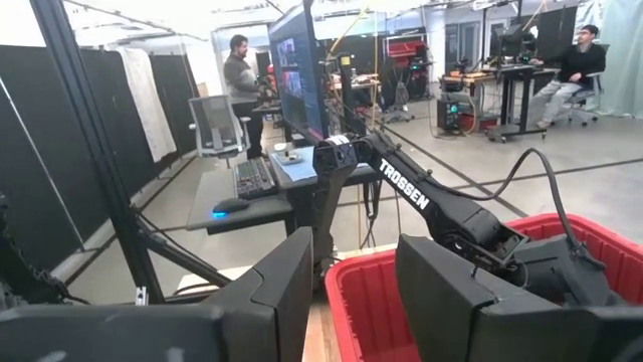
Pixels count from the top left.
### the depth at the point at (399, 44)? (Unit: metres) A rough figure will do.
5.38

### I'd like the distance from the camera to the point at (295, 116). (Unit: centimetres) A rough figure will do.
127

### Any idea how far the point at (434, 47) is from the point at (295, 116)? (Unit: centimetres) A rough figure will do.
503

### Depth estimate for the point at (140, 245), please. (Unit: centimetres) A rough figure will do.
67

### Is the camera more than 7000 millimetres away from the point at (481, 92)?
No.

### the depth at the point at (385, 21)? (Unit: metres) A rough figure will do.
5.27

